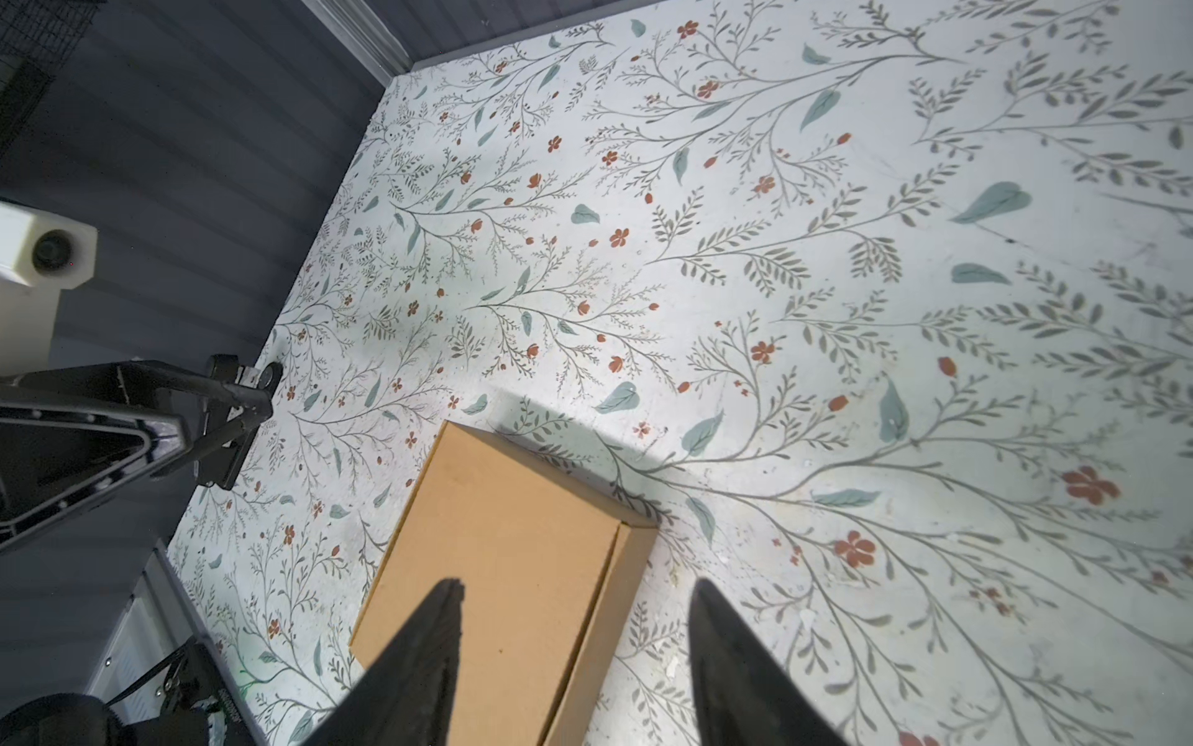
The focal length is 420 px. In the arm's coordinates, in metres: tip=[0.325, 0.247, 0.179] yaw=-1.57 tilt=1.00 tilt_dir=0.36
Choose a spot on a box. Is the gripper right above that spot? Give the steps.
Box: at (504, 555)
Going straight down, the gripper lands at: (718, 582)
Error right in the picture: about -0.107 m
Error up in the picture: about 0.014 m
Picture right, in the arm's axes = (cos(yaw), sin(yaw)) = (cos(-1.57), sin(-1.57)) = (0.001, -1.000)
Picture up, in the arm's axes = (-sin(yaw), cos(yaw)) = (1.000, 0.001)
Move = error right * picture right + error up * picture up = -0.107 * (0.001, -1.000) + 0.014 * (1.000, 0.001) = (0.014, 0.107) m
New position = tip + move = (0.325, 0.247) + (0.014, 0.107) = (0.339, 0.354) m
Length of the move = sqrt(0.014^2 + 0.107^2) = 0.108 m
Lined up (within 0.02 m)? 0.108 >= 0.02, so no
